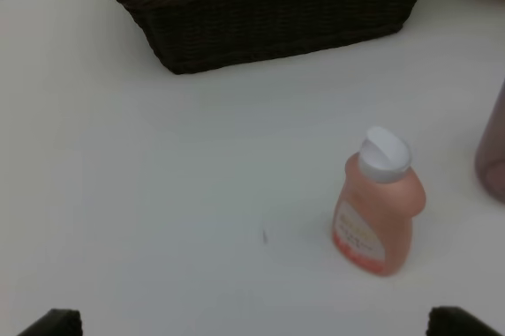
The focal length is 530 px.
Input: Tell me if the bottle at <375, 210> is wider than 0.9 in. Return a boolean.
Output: True
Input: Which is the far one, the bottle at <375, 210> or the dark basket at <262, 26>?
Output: It would be the dark basket.
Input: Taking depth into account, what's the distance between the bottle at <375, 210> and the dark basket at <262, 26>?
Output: It's about 22.0 cm.
